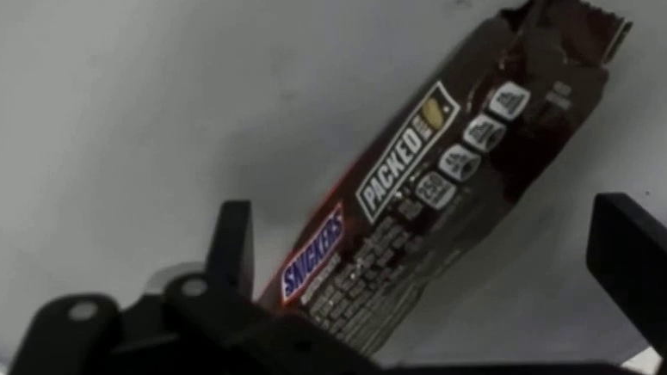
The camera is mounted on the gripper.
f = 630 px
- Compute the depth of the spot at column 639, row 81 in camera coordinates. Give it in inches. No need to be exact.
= 6
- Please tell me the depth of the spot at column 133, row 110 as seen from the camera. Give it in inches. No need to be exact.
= 6
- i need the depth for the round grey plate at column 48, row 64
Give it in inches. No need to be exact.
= 6
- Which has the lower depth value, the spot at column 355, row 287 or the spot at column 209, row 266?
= spot at column 209, row 266
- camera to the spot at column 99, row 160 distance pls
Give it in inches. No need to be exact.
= 7
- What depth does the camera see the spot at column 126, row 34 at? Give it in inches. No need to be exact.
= 6
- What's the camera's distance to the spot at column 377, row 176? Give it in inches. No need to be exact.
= 6
